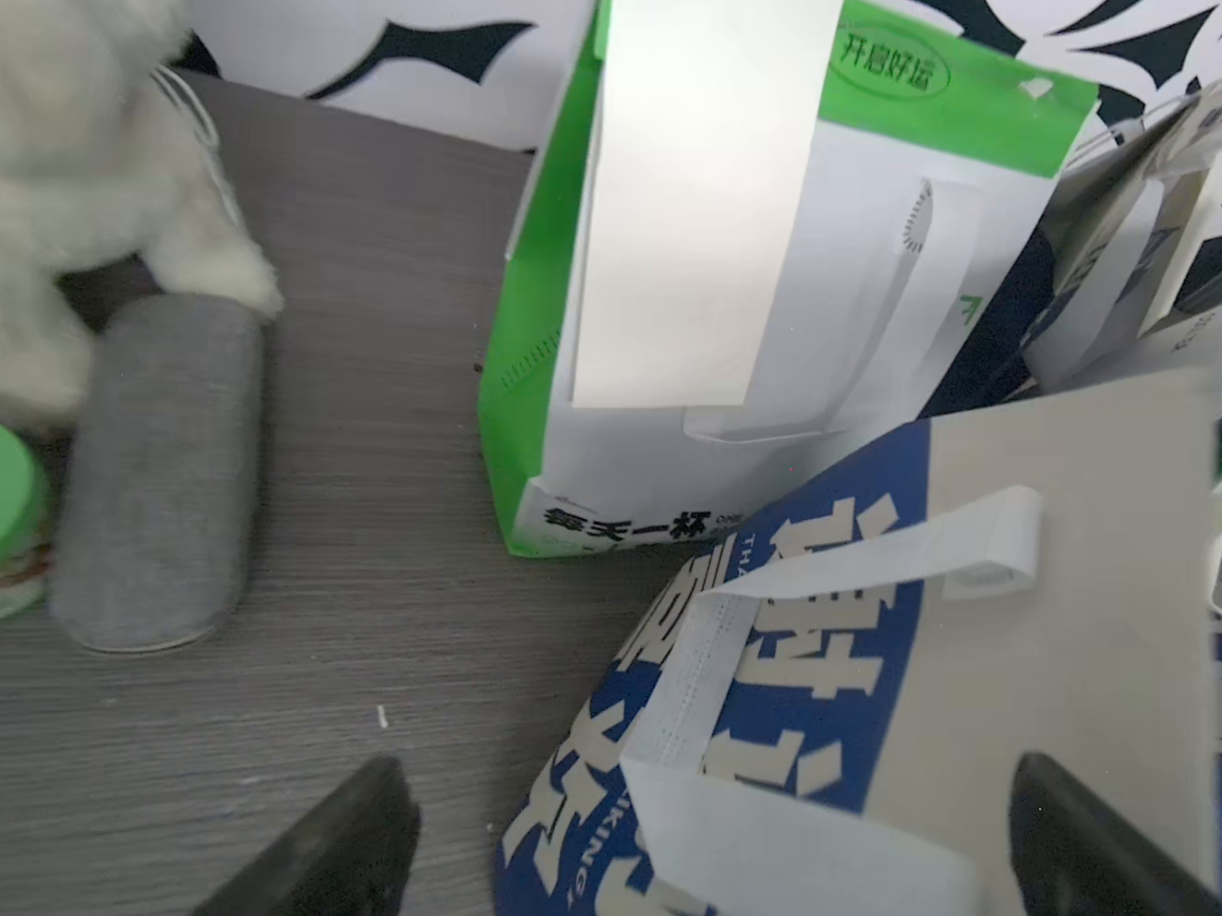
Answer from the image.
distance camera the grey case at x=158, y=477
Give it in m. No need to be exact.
Close to 0.25m.
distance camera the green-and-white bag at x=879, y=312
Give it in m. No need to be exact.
Close to 0.24m.
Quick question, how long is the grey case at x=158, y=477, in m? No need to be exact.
I'd guess 0.15m.
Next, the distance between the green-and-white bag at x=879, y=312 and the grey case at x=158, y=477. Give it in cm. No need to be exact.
I'd say 29cm.
